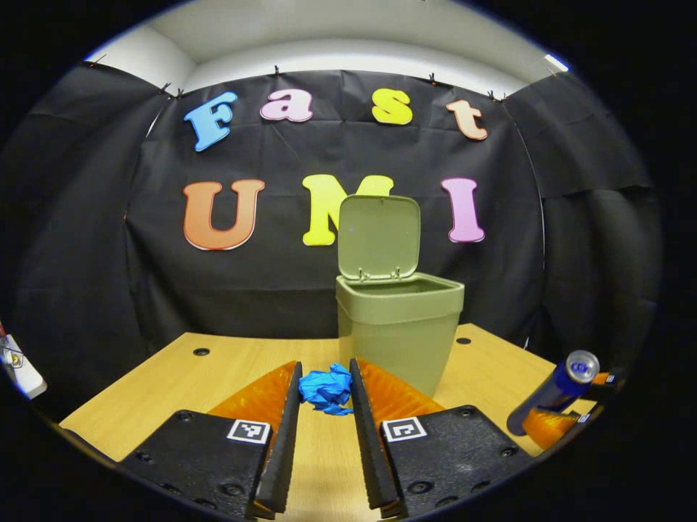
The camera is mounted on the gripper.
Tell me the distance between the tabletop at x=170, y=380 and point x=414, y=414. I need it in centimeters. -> 54.9
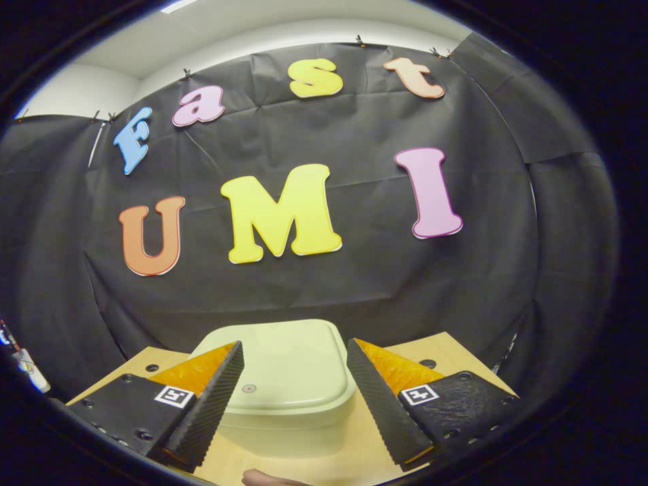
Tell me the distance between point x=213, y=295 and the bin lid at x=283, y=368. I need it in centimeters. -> 51.2
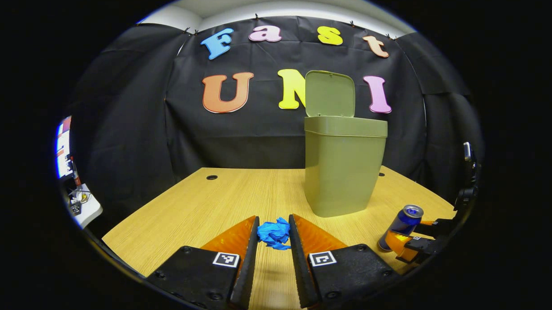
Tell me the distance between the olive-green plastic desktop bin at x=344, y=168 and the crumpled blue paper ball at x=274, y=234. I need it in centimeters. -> 23.2
